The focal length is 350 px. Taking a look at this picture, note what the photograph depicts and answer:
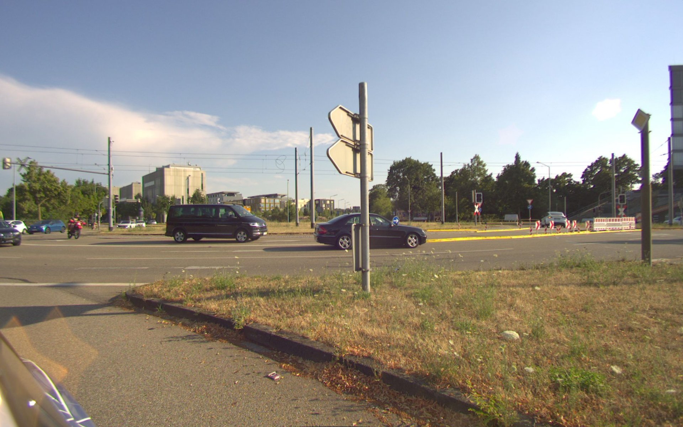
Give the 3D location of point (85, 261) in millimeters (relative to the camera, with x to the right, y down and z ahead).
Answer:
(-8173, 1547, 11569)

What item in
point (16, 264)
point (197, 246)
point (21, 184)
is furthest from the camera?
point (21, 184)

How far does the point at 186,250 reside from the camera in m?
14.4

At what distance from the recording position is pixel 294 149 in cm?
3963

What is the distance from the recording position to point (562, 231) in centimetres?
2346

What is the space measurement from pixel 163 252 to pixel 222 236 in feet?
13.8

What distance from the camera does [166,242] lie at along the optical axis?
60.4 ft

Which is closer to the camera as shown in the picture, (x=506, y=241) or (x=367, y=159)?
(x=367, y=159)

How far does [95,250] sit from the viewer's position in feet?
49.5

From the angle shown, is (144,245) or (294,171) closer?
(144,245)

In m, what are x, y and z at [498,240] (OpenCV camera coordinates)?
(7.95, 1.31, 17.34)

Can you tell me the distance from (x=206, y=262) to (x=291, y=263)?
2.54 metres

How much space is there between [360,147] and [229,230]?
13454 millimetres

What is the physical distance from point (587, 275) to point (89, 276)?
11.0 meters

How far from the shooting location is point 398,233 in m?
14.3

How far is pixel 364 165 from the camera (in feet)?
18.9

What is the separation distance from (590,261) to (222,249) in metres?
12.1

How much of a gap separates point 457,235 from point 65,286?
62.0 ft

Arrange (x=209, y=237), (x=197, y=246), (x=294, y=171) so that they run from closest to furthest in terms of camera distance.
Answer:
(x=197, y=246), (x=209, y=237), (x=294, y=171)

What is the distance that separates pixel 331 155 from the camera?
503 centimetres

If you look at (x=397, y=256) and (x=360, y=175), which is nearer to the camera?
(x=360, y=175)

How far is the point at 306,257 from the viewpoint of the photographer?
11.7m

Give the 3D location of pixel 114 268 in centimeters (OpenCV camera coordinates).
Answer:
(-614, 151, 984)
